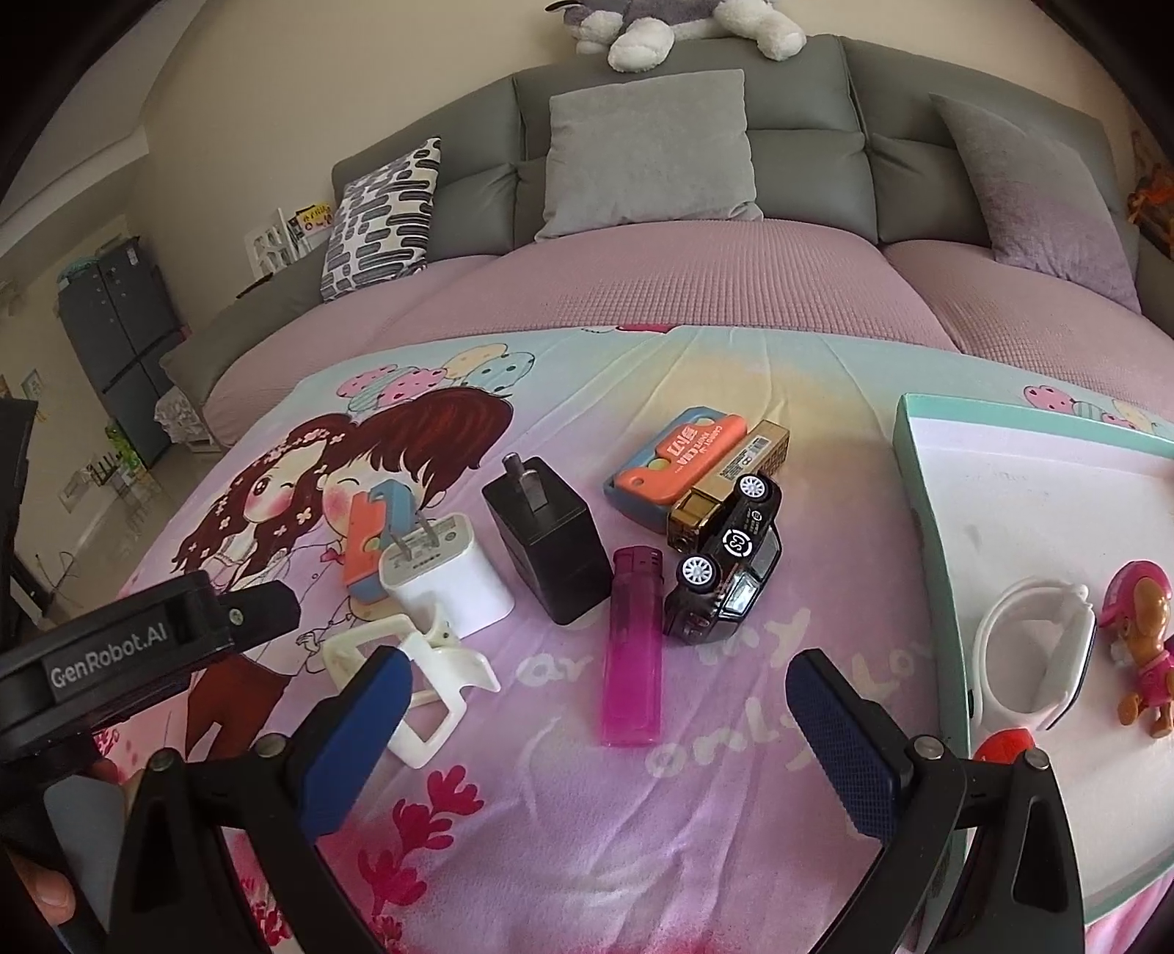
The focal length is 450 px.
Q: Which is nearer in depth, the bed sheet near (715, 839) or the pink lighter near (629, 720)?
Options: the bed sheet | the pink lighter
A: the bed sheet
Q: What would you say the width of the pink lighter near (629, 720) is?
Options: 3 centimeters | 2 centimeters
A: 2 centimeters
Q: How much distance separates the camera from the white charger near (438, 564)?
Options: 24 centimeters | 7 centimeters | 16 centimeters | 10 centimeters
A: 16 centimeters
